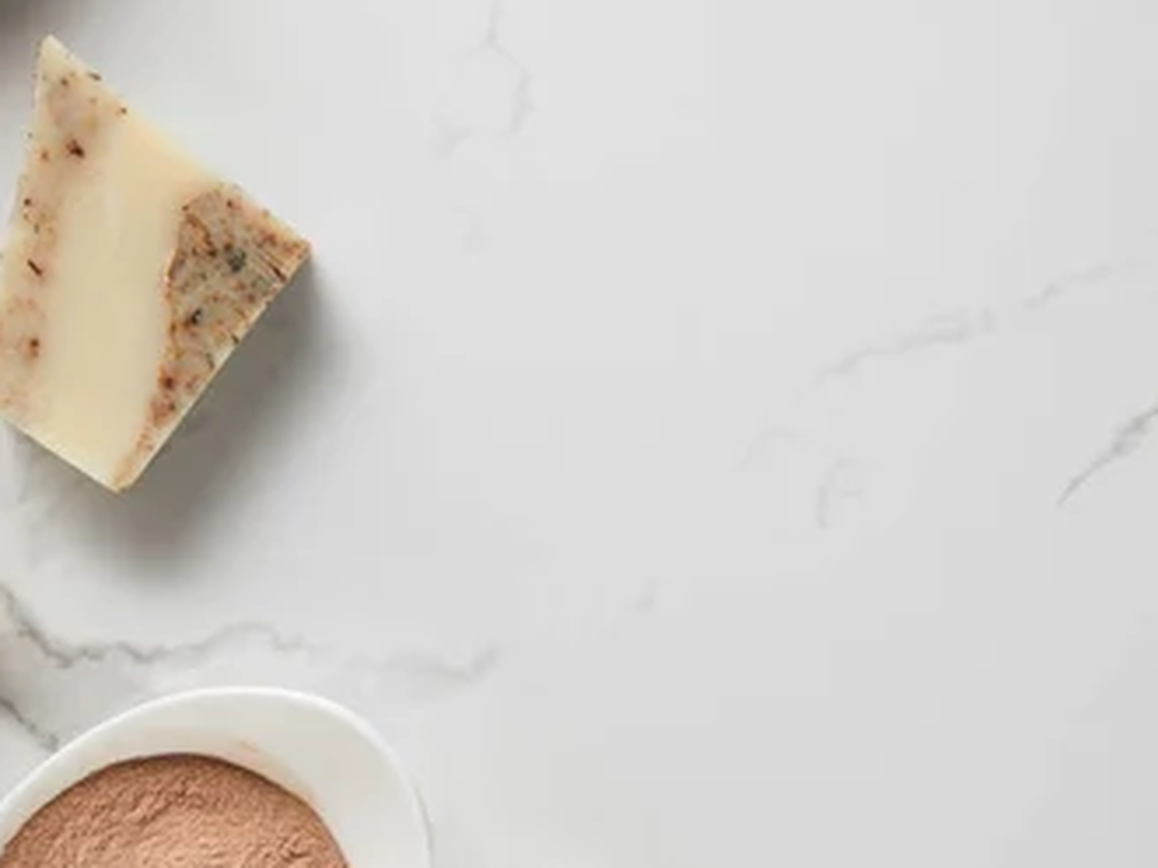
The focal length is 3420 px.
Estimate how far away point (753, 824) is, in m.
0.724
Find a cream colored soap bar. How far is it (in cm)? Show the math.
Location: (117, 281)
Edge pixels: (103, 484), (127, 106)
Apparent size = sqrt((127 - 103)^2 + (484 - 106)^2) = 379 px
Real size: about 7.8 cm
Distance from the camera = focal length * real size / apparent size = 3420 * 7.8 / 379 = 70.4 cm
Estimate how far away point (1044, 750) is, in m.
0.723
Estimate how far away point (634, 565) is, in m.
0.724
